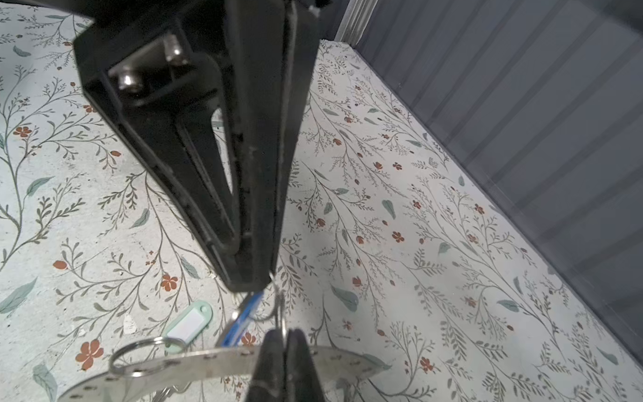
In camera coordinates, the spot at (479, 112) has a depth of 611 millimetres.
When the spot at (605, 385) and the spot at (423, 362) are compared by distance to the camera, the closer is the spot at (423, 362).
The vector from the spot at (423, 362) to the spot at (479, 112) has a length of 449 millimetres.
